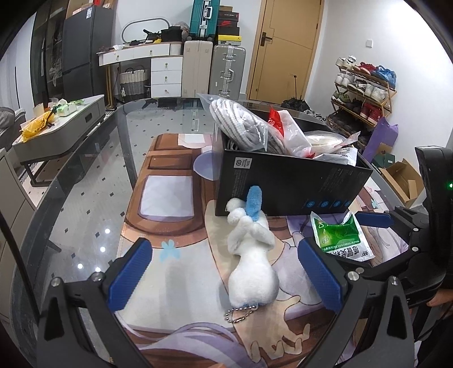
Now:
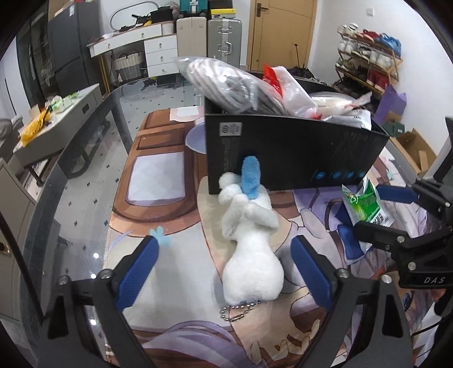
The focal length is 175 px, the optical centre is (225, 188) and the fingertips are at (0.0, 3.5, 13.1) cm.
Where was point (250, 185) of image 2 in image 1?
[253, 210]
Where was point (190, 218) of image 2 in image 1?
[198, 235]
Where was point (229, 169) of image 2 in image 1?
[236, 196]
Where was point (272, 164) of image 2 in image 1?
[272, 193]
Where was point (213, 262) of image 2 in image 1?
[218, 273]
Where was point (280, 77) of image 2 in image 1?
[283, 119]
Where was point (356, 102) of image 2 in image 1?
[345, 141]
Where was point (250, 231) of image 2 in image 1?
[252, 246]
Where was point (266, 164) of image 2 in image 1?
[267, 193]
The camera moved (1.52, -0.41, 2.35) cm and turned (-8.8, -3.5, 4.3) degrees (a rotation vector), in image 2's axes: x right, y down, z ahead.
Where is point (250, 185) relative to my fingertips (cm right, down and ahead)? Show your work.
In image 1: (253, 210)
Lens distortion: too large to triangulate
Estimated depth ~ 12.0 cm
Right of the camera = (x - centre x) * depth / focal length = (250 - 225) * 12.0 / 175 = 1.7 cm
Down from the camera = (y - centre y) * depth / focal length = (185 - 188) * 12.0 / 175 = -0.2 cm
Offset = (right, down, depth) - fingertips = (1.7, -0.2, 12.0) - (0.0, 3.5, 13.1) = (1.7, -3.7, -1.1) cm
Would closing now pinch that exact spot? no
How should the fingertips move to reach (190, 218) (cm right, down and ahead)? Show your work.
In image 1: (198, 235)
Lens distortion: small
With the camera's turn undone = (198, 235) rotated by (8.8, 3.5, -4.3) degrees = (212, 208)
Disparity in x = 212 - 190 = 22 px
Pixels from centre = 212 - 225 = -13 px
Depth = (focal length * move right - pixels from centre * move ahead) / disparity = (175 * 1.52 - (-13) * 2.35) / 22 = (266 - (-30.55)) / 22 = 296.55 / 22 = 13.5 cm
Right of the camera = (x - centre x) * depth / focal length = (190 - 225) * 13.5 / 175 = -2.7 cm
Down from the camera = (y - centre y) * depth / focal length = (218 - 188) * 13.5 / 175 = 2.3 cm
Offset = (right, down, depth) - fingertips = (-2.7, 2.3, 13.5) - (0.0, 3.5, 13.1) = (-2.7, -1.2, 0.4) cm
Would closing now pinch that exact spot? maybe
